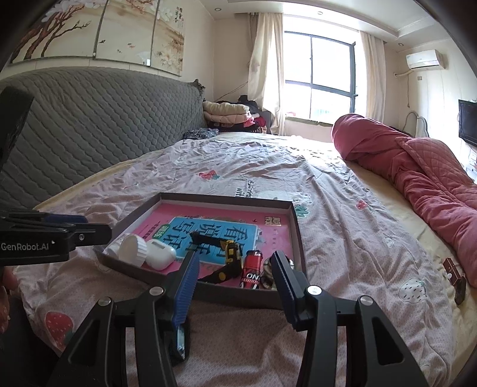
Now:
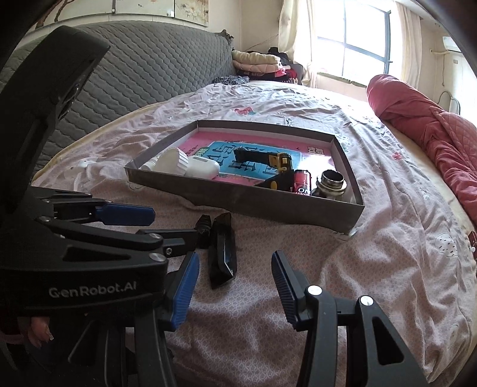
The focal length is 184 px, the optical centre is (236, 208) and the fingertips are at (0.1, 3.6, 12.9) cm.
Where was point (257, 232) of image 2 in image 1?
[209, 317]
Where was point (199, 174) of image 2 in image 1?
[157, 261]
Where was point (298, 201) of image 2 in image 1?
[242, 293]
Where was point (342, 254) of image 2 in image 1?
[285, 335]
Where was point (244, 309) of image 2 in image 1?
[196, 383]
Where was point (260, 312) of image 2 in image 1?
[210, 385]
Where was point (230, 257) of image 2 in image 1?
[183, 342]
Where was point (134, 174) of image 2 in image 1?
[102, 257]
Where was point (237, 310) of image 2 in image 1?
[191, 384]
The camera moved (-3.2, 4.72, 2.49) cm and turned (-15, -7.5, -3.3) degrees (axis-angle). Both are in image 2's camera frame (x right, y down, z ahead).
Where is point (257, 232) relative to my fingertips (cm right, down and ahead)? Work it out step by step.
Match in image 1: (209, 317)
Lens distortion: too large to triangulate
Depth ~ 18.1 cm
Right of the camera = (x - centre x) * depth / focal length = (257 - 236) * 18.1 / 184 = 2.1 cm
Down from the camera = (y - centre y) * depth / focal length = (232 - 208) * 18.1 / 184 = 2.4 cm
Offset = (right, down, depth) - fingertips = (2.1, 2.4, 18.1) - (0.1, 3.6, 12.9) = (2.0, -1.2, 5.2) cm
Would the fingertips close on that exact spot? no
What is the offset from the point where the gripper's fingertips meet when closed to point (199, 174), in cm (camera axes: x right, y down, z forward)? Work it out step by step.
Match in image 1: (157, 261)
Lens distortion: too large to triangulate
Depth ~ 22.2 cm
Right of the camera ~ -4.6 cm
Down from the camera ~ -4.3 cm
Offset = (right, down, depth) - fingertips = (-4.6, -4.3, 22.2) - (0.1, 3.6, 12.9) = (-4.7, -7.9, 9.3) cm
Would the fingertips close on that exact spot? no
